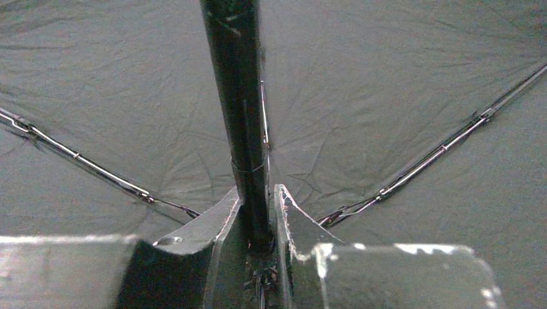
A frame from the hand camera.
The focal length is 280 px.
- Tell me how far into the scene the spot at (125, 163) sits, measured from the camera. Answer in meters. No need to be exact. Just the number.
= 0.28
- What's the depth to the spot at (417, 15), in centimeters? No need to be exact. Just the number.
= 37
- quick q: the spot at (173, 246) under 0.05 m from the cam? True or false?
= False
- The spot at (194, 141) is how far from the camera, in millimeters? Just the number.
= 291
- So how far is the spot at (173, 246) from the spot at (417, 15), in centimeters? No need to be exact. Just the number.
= 43
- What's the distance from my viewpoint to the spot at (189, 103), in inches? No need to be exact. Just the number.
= 12
